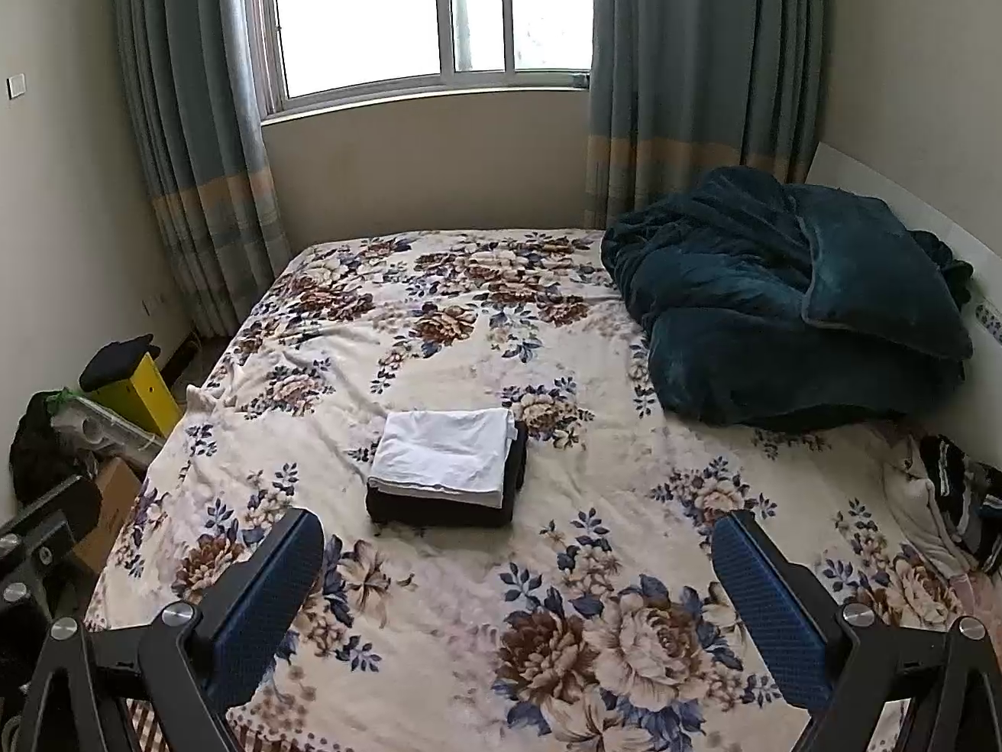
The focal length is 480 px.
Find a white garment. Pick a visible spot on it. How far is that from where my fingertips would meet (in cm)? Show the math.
Where the fingertips would meet: pixel (521, 512), depth ≈ 12.9 cm
White garment: pixel (432, 454), depth ≈ 82.2 cm
Forward = object depth - fingertip depth = 82.2 - 12.9 = 69.3 cm
Right of the fingertips ≈ -14.8 cm
Down from the fingertips ≈ 9.3 cm
Distance = √(forward² + right² + down²) = √(69.3² + (-14.8)² + 9.3²) = 71.5 cm
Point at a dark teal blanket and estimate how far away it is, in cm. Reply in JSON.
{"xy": [784, 306], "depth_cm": 87.3}
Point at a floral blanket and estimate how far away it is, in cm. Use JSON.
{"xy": [559, 682], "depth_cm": 60.2}
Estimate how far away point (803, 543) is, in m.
0.74
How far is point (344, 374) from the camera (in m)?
1.10
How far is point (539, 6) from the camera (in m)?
1.42
